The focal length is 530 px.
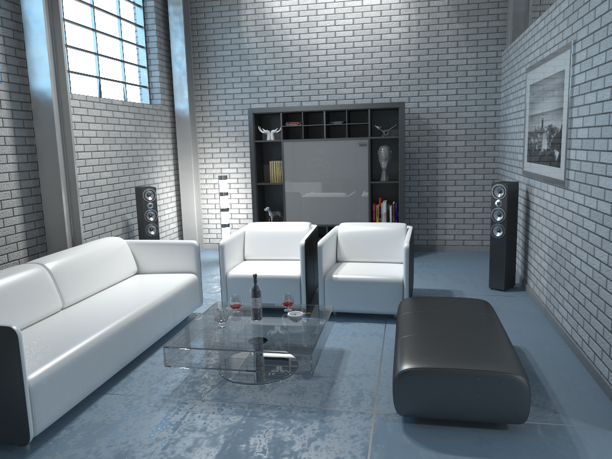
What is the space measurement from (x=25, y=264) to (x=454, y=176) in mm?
5110

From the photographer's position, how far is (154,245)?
15.3 ft

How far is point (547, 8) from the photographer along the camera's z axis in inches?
250

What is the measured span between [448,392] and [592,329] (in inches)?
48.8

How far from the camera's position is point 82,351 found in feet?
9.78

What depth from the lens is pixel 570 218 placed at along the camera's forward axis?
12.3ft

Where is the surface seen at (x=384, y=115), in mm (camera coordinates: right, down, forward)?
(993, -1438, 6694)

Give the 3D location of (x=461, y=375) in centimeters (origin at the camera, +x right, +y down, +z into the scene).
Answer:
(78, 73, 264)

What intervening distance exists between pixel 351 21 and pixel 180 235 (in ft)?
12.1

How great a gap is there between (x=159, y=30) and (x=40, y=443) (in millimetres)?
5583

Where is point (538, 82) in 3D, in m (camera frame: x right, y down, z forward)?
(2.02, -1.28, 4.60)

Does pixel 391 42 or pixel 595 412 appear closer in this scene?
pixel 595 412

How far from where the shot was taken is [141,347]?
3625 mm

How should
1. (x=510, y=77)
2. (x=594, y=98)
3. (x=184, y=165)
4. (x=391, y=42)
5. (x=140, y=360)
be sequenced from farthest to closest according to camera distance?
(x=184, y=165), (x=391, y=42), (x=510, y=77), (x=140, y=360), (x=594, y=98)

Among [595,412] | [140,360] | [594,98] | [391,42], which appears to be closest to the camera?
[595,412]

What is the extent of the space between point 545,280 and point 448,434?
7.39ft

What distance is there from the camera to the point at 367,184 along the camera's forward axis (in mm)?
6512

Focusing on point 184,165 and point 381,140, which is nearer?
point 381,140

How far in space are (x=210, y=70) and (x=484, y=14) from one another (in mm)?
3615

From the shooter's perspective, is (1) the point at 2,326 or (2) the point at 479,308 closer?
(1) the point at 2,326

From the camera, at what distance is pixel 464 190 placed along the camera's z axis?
687 centimetres

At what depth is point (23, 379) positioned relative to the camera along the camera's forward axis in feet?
8.27

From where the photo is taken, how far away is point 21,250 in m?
4.43
